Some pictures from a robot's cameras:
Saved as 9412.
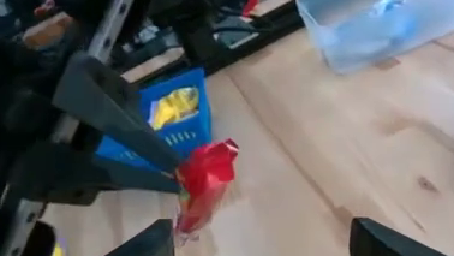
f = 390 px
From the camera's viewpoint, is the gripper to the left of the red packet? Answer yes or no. No.
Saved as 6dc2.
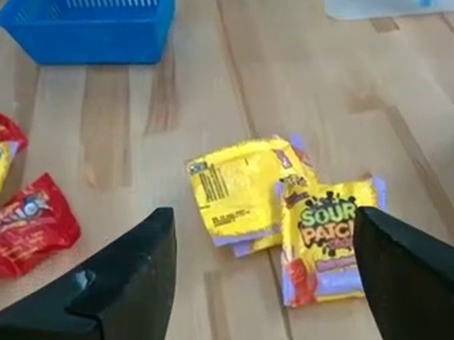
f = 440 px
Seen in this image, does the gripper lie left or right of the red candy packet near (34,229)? Right.
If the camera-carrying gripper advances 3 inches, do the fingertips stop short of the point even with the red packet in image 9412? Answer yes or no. No.
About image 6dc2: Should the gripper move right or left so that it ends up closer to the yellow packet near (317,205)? Right.
